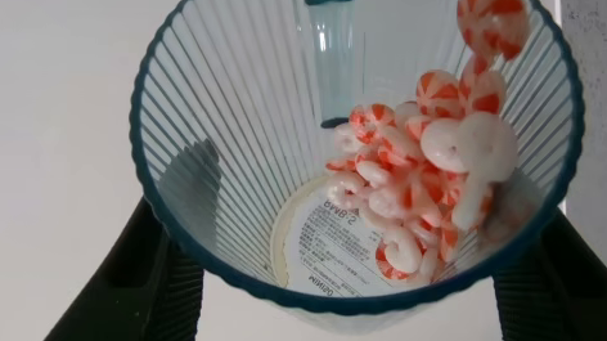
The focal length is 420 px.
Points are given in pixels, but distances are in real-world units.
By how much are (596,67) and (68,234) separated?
0.441 metres

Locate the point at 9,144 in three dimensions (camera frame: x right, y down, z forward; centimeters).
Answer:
(-22.4, -2.0, 31.6)

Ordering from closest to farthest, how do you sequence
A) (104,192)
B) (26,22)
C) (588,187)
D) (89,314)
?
(89,314), (26,22), (104,192), (588,187)

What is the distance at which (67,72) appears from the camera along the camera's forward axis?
299 mm

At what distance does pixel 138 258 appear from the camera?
0.086 metres

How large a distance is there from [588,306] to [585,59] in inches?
11.74

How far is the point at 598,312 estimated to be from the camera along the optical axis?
0.236ft

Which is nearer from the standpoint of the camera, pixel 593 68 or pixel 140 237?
pixel 140 237

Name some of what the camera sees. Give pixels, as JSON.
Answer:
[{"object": "ribbed blue-green cup", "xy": [235, 117]}]

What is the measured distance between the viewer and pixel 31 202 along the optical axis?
341 mm

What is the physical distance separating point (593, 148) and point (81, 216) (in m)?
0.458

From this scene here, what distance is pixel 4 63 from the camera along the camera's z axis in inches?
11.46

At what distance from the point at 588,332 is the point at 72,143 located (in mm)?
348

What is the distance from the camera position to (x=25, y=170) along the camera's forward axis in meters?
0.327

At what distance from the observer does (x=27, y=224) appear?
0.349 m

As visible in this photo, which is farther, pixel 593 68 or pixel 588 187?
pixel 588 187

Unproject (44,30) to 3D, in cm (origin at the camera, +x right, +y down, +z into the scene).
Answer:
(-17.7, -9.6, 28.5)

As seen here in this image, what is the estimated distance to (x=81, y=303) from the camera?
0.242 ft
